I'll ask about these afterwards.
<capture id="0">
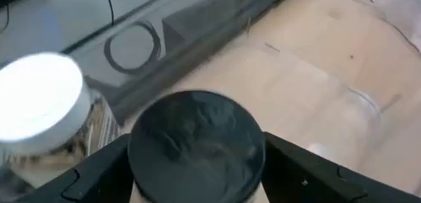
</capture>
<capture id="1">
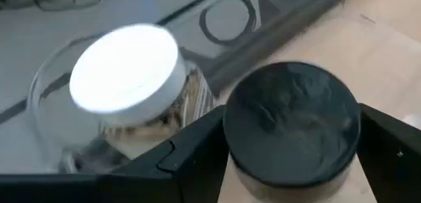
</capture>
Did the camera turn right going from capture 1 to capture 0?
yes
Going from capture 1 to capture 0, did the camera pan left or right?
right
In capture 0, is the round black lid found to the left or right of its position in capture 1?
left
